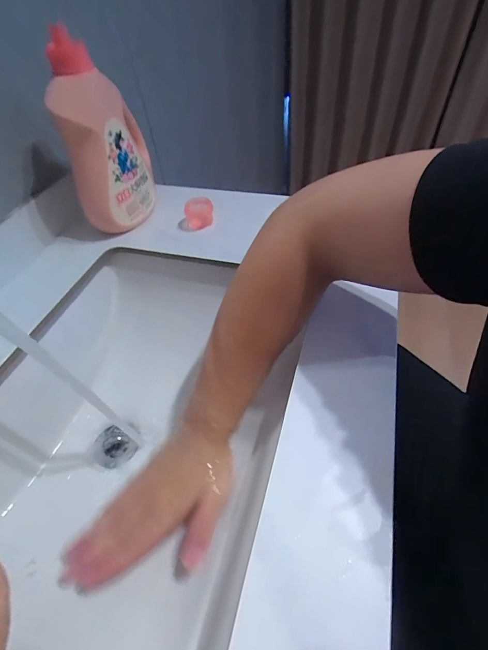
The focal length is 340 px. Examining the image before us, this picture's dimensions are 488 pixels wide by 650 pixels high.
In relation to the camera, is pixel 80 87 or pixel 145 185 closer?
pixel 80 87

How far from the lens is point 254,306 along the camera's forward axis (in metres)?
0.32

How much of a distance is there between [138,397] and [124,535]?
178mm

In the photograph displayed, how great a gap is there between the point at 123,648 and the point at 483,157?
0.45m

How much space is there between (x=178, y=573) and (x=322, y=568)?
0.14 metres

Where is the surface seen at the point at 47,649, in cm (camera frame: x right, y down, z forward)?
(-15.5, 25.7, 26.7)

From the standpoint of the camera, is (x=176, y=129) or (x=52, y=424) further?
(x=176, y=129)

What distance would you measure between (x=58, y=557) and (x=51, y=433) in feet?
0.54

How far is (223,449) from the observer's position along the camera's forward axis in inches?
13.62

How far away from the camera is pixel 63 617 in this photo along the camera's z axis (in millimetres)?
289

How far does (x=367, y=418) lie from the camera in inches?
11.40

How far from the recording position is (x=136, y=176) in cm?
48.7

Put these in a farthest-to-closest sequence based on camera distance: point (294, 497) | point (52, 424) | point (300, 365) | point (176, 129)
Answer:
point (176, 129) → point (52, 424) → point (300, 365) → point (294, 497)

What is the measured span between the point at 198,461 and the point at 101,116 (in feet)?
1.36

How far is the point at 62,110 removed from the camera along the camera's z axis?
387mm

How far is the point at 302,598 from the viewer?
0.734 ft

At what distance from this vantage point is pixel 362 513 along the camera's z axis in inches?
9.68

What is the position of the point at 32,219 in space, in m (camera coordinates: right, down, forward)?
(-0.297, -0.148, 0.474)

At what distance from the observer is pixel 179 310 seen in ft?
1.61

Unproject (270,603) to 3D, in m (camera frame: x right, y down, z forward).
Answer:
(0.017, 0.184, 0.224)

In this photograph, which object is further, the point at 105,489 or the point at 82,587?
the point at 105,489

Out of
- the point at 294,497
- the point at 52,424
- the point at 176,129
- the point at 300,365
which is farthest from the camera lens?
the point at 176,129

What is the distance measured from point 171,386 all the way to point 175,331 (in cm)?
7.9
